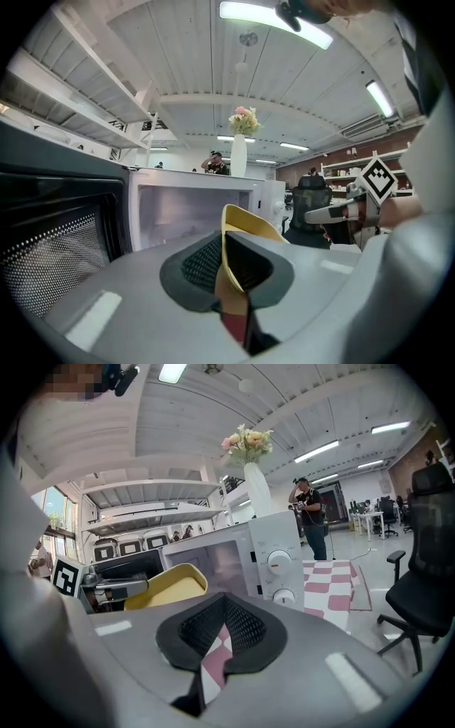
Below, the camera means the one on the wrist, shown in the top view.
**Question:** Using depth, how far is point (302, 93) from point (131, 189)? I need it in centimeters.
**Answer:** Around 284.4 cm, point to point.

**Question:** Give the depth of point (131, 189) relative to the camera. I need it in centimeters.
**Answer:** Somewhere near 15.0 cm.

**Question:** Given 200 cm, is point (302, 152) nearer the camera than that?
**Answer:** no

